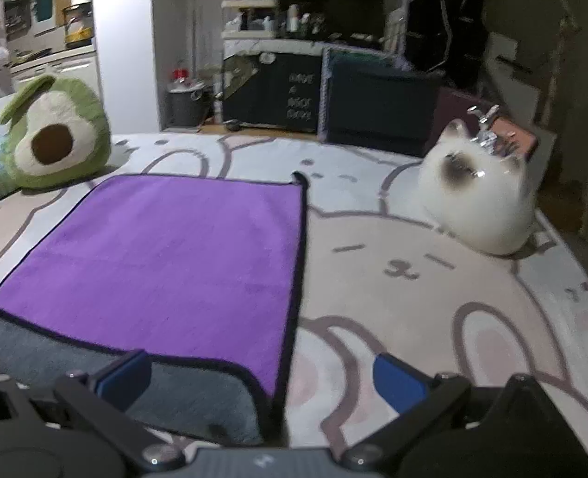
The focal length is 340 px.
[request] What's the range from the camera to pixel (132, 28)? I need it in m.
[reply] 1.68 metres
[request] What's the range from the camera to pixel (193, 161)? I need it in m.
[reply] 0.50 metres
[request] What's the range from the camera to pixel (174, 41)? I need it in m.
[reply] 1.98 metres
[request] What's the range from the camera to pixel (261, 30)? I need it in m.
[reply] 1.80 metres
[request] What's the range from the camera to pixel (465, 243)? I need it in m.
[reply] 0.38 metres
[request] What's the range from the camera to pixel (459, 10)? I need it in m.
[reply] 1.42 metres
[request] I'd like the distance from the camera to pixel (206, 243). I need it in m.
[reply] 0.33 metres
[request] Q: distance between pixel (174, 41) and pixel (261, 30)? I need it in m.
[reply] 0.65 metres
